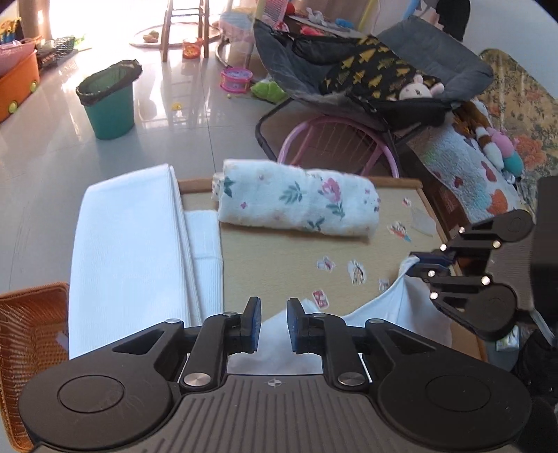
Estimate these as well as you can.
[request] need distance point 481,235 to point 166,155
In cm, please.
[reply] 101.2 cm
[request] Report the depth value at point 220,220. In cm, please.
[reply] 26.4 cm
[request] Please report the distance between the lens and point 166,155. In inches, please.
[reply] 36.1 in
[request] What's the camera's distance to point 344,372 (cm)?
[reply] 6.4 cm
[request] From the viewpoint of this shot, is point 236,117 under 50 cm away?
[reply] No
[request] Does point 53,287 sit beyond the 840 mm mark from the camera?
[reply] No
